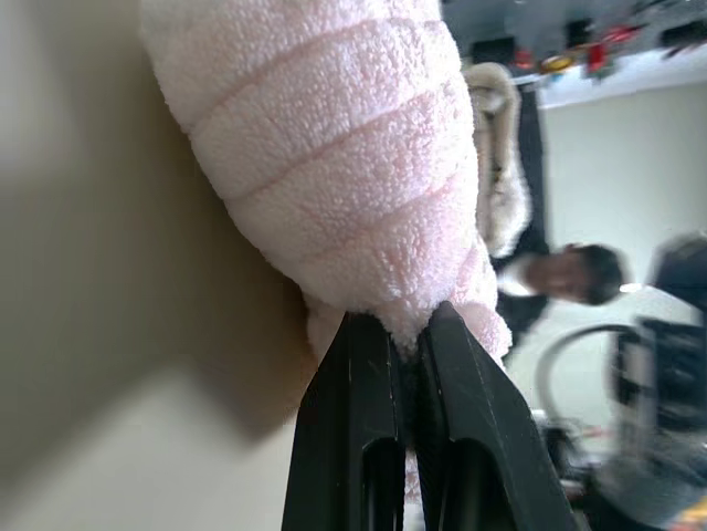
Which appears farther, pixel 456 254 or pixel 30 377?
pixel 456 254

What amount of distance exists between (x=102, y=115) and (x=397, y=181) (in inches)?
1.85

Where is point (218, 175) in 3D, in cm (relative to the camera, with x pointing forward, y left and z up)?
(7.3, 2.2, 1.5)

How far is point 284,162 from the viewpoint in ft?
0.218

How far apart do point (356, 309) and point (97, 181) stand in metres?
0.046

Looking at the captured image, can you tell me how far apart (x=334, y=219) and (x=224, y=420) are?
52 mm

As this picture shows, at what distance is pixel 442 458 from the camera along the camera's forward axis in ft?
0.203

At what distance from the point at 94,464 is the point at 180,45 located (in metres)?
0.066

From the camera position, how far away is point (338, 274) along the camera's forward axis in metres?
0.075

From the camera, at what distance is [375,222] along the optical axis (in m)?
0.070

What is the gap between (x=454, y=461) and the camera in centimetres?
6.1

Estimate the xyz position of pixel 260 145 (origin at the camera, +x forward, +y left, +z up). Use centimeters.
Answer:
(6.6, 1.4, 1.8)

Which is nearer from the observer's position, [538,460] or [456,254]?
[538,460]

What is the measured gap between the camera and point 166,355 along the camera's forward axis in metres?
0.080

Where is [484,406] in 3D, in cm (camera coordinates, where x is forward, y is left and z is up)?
(6.5, -2.0, -2.1)

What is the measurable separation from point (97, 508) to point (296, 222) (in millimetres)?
55

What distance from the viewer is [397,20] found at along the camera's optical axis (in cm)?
7.0

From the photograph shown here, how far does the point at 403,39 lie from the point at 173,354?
0.068 m

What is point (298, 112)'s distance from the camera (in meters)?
0.064

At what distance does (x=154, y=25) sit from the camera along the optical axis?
0.067m
